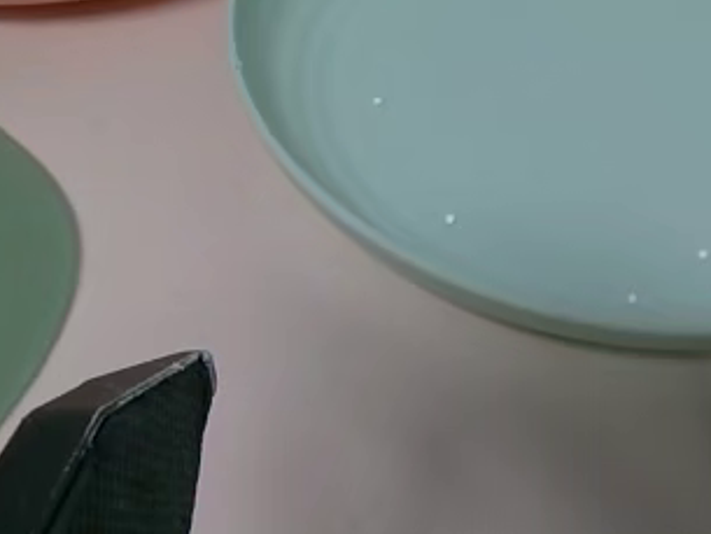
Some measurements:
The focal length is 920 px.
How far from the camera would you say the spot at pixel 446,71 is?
From the lens, the spot at pixel 446,71 is about 0.243 m away.
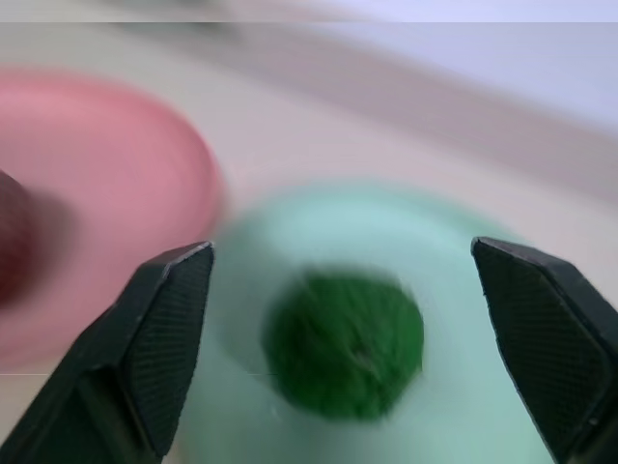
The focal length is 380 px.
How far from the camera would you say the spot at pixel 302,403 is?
From the lens, the spot at pixel 302,403 is about 0.141 m away.
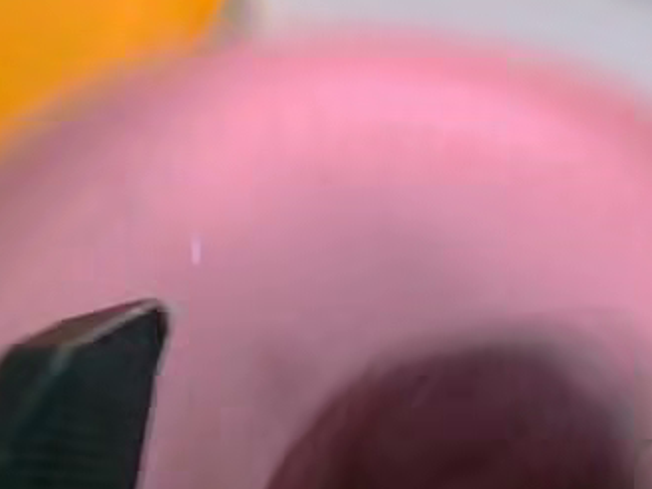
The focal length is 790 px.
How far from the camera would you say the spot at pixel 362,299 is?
From the lens, the spot at pixel 362,299 is about 0.167 m away.
